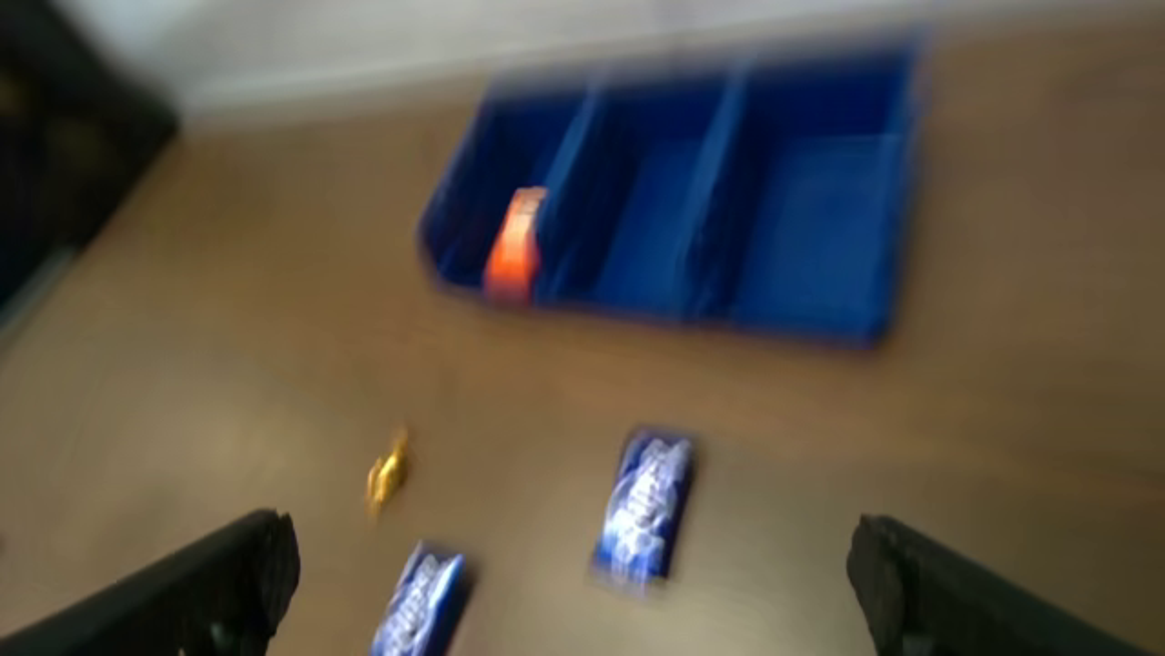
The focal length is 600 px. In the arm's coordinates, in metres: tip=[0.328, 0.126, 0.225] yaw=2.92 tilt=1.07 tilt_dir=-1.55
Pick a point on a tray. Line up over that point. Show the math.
Tray: pixel (781, 319)
Where the gripper would land: (768, 626)
Error right in the picture: about 0.029 m
Error up in the picture: about 0.149 m
Picture right, in the arm's axes = (cos(yaw), sin(yaw)) = (cos(2.92), sin(2.92)) = (-0.976, 0.220)
Picture up, in the arm's axes = (-sin(yaw), cos(yaw)) = (-0.220, -0.976)
Move = error right * picture right + error up * picture up = 0.029 * (-0.976, 0.220) + 0.149 * (-0.220, -0.976) = (-0.061, -0.139) m
New position = tip + move = (0.328, 0.126) + (-0.061, -0.139) = (0.267, -0.013) m
Length of the move = sqrt((-0.061)^2 + (-0.139)^2) = 0.152 m
Lined up before moving (within 0.02 m)? 0.152 >= 0.02, so no
